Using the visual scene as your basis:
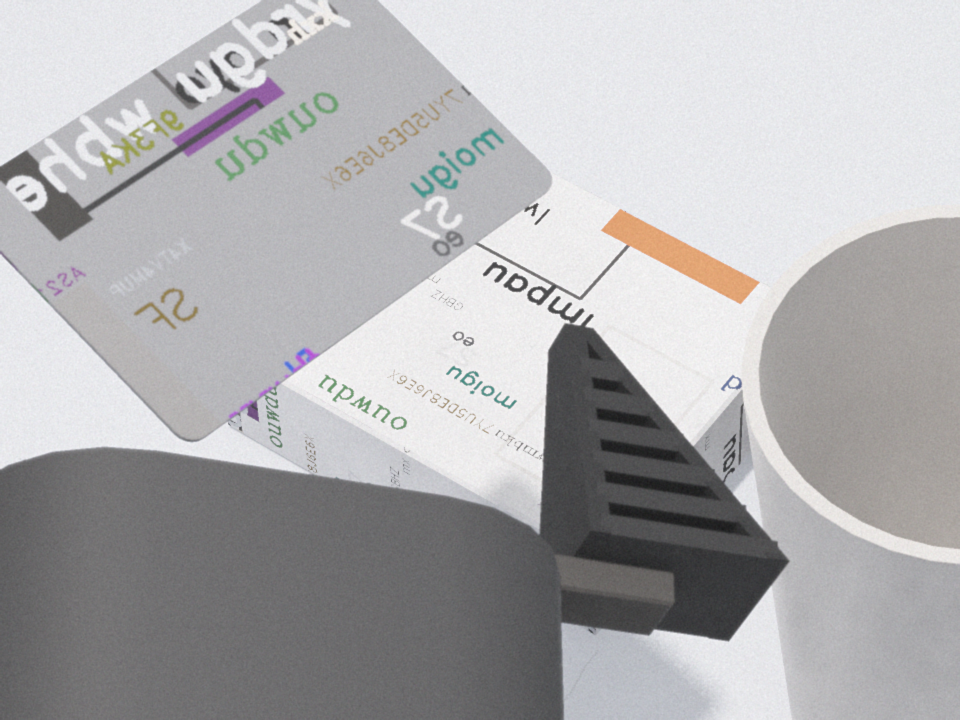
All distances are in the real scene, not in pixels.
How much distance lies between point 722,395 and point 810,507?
11.3 centimetres

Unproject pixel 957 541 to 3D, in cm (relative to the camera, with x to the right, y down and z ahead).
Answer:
(9.4, 3.6, 79.1)

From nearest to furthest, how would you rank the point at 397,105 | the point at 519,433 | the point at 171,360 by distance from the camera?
the point at 171,360 → the point at 397,105 → the point at 519,433

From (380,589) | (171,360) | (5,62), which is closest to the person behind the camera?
(380,589)

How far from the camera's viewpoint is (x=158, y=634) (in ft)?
1.813

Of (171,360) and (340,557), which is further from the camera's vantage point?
(171,360)

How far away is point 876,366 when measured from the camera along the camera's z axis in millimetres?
754

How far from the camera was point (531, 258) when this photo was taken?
0.826m

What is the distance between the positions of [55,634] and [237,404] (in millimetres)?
68

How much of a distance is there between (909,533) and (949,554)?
10.5cm

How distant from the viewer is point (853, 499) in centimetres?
77.6

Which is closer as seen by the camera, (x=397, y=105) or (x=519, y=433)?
(x=397, y=105)

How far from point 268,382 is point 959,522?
217 mm

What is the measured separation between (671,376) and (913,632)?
0.378 ft

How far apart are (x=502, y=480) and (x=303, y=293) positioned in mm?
174

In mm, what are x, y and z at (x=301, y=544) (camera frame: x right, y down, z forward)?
(-25, 26, 568)

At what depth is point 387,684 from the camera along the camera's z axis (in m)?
0.560

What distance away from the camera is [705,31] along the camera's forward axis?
2.956 feet

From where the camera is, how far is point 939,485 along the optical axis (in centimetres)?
78.0

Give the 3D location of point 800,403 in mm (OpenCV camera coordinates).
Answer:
(59, 8, 744)

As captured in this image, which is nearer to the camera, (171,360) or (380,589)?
(380,589)

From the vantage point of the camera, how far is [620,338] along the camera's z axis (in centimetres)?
81.2

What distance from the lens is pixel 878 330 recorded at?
74.7cm
